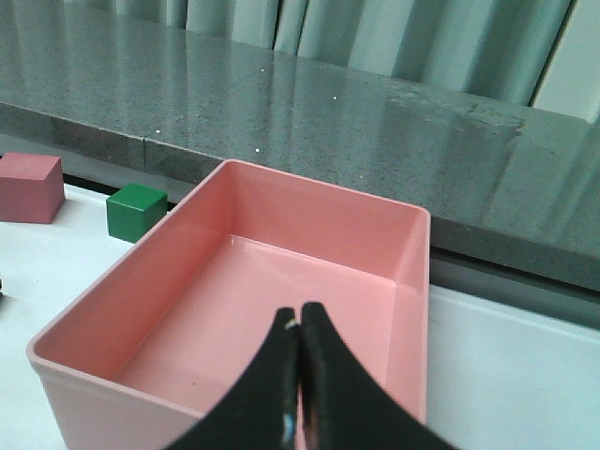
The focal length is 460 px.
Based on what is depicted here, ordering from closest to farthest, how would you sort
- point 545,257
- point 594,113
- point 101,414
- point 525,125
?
point 101,414, point 545,257, point 525,125, point 594,113

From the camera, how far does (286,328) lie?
9.8cm

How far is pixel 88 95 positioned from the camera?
64.9 centimetres

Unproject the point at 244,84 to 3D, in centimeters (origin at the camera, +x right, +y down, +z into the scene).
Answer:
(-9.4, -23.0, 82.2)

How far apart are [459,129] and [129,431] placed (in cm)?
70.6

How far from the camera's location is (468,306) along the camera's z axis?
53.8 centimetres

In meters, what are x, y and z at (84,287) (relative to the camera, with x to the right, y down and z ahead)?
(-0.211, 0.073, 0.464)

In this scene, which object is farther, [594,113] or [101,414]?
[594,113]

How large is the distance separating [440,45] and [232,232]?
74.3 cm

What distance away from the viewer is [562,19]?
0.962 metres

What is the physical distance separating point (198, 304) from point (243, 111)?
34.9 cm

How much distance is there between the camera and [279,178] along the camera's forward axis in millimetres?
523

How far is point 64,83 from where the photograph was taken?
2.191ft

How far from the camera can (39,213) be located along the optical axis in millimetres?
529

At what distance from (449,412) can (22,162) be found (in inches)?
20.33

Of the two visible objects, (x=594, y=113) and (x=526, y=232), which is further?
(x=594, y=113)

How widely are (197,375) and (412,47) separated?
2.935 ft

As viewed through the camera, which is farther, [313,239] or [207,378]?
[313,239]

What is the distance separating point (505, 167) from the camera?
684 mm

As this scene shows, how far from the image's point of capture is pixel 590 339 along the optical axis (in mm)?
523

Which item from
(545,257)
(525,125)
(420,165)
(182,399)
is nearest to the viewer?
(182,399)

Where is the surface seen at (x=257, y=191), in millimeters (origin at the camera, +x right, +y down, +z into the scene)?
(-46, -26, 537)

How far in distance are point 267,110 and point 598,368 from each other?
0.545 meters
